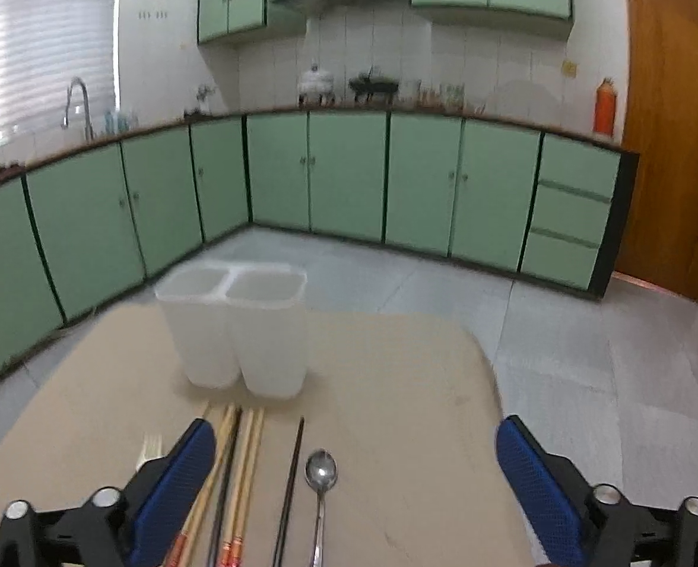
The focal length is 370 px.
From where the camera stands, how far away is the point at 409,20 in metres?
1.806

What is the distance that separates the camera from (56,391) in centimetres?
35.5

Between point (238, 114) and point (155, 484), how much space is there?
2.289 m

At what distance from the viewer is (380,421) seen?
34.6cm

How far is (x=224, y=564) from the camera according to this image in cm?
20.3

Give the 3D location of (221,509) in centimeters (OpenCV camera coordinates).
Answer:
(-10.9, 18.6, 24.9)

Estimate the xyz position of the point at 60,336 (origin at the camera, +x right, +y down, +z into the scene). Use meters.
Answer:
(-1.308, 0.202, 1.258)

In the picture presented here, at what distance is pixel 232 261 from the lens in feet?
6.212

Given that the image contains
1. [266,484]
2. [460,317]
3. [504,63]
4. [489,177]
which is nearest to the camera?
[266,484]

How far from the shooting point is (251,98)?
253.8cm

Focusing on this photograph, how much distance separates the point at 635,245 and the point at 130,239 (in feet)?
9.131

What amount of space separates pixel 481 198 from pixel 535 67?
94.3 centimetres

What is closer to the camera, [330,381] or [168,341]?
[330,381]

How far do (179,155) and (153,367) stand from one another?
1.606 metres

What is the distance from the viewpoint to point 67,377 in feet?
1.247

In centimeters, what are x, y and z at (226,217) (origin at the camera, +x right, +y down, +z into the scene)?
(-74.6, -41.5, 212.1)

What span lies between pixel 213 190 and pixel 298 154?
527mm

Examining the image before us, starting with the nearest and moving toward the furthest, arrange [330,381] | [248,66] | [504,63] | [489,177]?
[330,381] < [489,177] < [504,63] < [248,66]

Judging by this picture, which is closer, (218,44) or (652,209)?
(652,209)

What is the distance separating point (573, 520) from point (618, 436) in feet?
3.863

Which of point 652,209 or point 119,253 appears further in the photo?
point 652,209

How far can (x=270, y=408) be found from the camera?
14.21 inches

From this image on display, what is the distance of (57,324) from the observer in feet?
4.037
